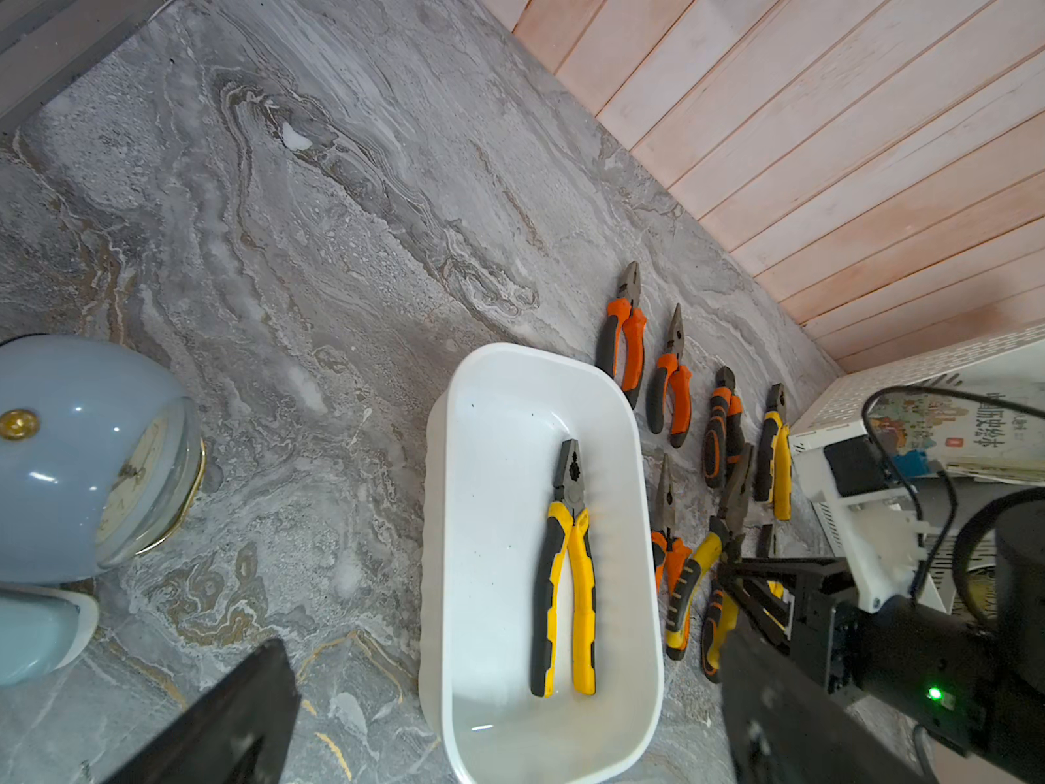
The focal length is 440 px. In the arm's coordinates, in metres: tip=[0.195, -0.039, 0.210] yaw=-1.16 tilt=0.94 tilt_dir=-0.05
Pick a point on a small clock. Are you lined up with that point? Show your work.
Small clock: at (49, 475)
Going straight down, the gripper lands at: (325, 599)
Gap right in the image ≈ -0.108 m
Gap up in the image ≈ 0.043 m
Image right, in the arm's axes = (cos(yaw), sin(yaw)) = (cos(-1.16), sin(-1.16)) = (0.399, -0.917)
Image up, in the arm's axes = (-sin(yaw), cos(yaw)) = (0.917, 0.399)
Move = gap right × image right + gap up × image up = -0.108 × (0.399, -0.917) + 0.043 × (0.917, 0.399) = (-0.004, 0.116) m
New position = tip + move = (0.195, -0.039) + (-0.004, 0.116) = (0.191, 0.077) m
Length of the move = √((-0.004)² + 0.116²) = 0.116 m
Lined up (within 0.02 m)? 0.116 ≥ 0.02, so no
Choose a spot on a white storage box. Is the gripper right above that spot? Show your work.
White storage box: at (524, 398)
Going straight down, the gripper lands at: (325, 599)
Gap right in the image ≈ 0.126 m
Gap up in the image ≈ 0.133 m
Image right, in the arm's axes = (cos(yaw), sin(yaw)) = (cos(-1.16), sin(-1.16)) = (0.399, -0.917)
Image up, in the arm's axes = (-sin(yaw), cos(yaw)) = (0.917, 0.399)
Move = gap right × image right + gap up × image up = 0.126 × (0.399, -0.917) + 0.133 × (0.917, 0.399) = (0.172, -0.062) m
New position = tip + move = (0.195, -0.039) + (0.172, -0.062) = (0.367, -0.101) m
Length of the move = √(0.172² + (-0.062)²) = 0.183 m
Lined up (within 0.02 m)? 0.183 ≥ 0.02, so no
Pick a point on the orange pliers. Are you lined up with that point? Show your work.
Orange pliers: at (624, 317)
Going straight down, the gripper lands at: (325, 599)
Gap right in the image ≈ 0.245 m
Gap up in the image ≈ 0.235 m
Image right, in the arm's axes = (cos(yaw), sin(yaw)) = (cos(-1.16), sin(-1.16)) = (0.399, -0.917)
Image up, in the arm's axes = (-sin(yaw), cos(yaw)) = (0.917, 0.399)
Move = gap right × image right + gap up × image up = 0.245 × (0.399, -0.917) + 0.235 × (0.917, 0.399) = (0.313, -0.131) m
New position = tip + move = (0.195, -0.039) + (0.313, -0.131) = (0.508, -0.170) m
Length of the move = √(0.313² + (-0.131)²) = 0.339 m
Lined up (within 0.02 m)? 0.339 ≥ 0.02, so no
